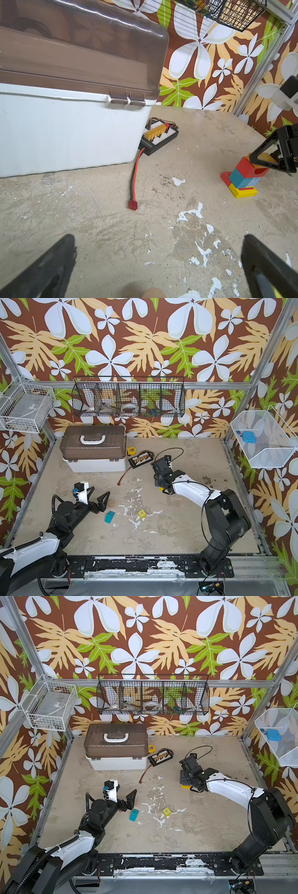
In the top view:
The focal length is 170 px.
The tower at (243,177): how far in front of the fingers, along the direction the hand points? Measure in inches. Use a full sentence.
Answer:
Along the gripper's pointing direction, the tower at (243,177) lies ahead of the fingertips by 8.7 inches.
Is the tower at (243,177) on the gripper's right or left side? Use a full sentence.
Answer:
In the photo, the tower at (243,177) is found to the right of the gripper.
